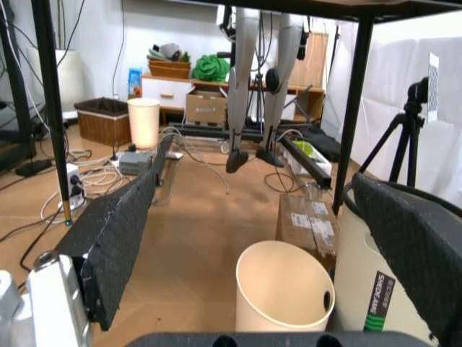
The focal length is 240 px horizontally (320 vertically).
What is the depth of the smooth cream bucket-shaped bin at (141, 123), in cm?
180.0
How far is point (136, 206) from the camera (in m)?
0.100
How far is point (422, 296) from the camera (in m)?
0.080
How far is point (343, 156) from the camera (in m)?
1.014
